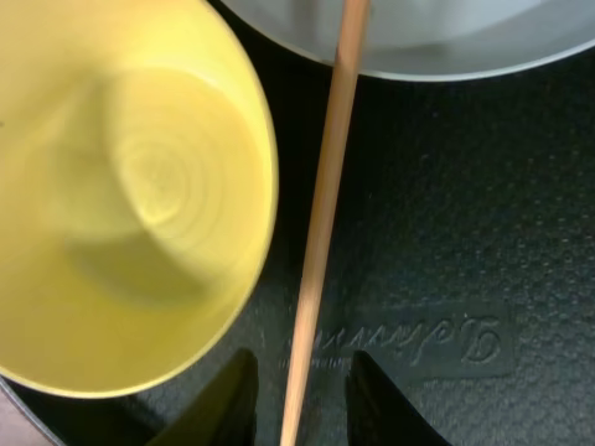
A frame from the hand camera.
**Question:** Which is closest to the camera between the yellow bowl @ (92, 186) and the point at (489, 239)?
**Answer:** Closer: the point at (489, 239)

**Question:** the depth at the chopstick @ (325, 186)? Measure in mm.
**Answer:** Roughly 137 millimeters.

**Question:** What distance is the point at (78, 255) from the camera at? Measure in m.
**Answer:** I'd say 0.154 meters.

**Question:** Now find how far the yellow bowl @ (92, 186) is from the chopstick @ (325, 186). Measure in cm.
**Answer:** ~9.1 centimeters

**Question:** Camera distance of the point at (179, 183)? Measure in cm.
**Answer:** Looks like 15.0 centimeters.

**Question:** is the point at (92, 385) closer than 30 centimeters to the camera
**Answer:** yes

